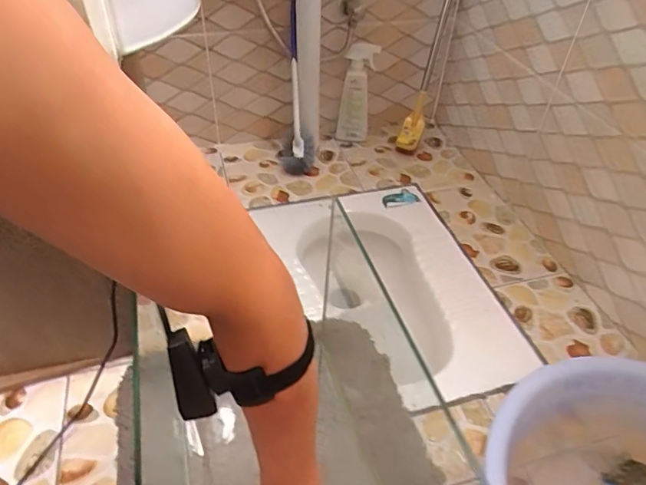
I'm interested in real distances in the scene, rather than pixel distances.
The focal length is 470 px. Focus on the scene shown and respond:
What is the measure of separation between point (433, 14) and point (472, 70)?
16.5 centimetres

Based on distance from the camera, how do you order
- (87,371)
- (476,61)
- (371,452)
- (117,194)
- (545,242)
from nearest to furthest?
(117,194) < (371,452) < (87,371) < (545,242) < (476,61)

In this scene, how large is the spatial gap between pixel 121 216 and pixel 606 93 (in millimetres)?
793

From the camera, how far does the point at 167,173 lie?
23.9 cm

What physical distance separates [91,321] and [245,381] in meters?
0.395

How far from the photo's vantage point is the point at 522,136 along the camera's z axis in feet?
3.284

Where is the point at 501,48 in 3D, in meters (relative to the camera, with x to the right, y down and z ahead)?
(0.376, -0.409, 0.998)

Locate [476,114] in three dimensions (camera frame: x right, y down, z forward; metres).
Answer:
(0.373, -0.311, 1.154)

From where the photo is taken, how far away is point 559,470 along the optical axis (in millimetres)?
647

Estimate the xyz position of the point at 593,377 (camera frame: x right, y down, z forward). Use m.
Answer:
(0.351, 0.175, 0.615)

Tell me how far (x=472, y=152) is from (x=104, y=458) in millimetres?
1016

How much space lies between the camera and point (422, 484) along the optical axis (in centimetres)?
62.1

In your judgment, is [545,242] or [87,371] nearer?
[87,371]

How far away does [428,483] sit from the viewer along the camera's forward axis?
62.1cm

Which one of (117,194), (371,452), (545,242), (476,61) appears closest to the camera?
(117,194)

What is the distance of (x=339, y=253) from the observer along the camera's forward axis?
973 mm

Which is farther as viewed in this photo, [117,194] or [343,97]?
[343,97]

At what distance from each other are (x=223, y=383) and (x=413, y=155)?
3.155 feet

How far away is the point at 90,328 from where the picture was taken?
25.98 inches

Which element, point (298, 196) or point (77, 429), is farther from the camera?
point (298, 196)

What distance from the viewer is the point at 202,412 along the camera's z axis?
386 millimetres

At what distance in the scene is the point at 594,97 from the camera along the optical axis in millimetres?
794

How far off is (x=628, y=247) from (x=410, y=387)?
42.8 cm
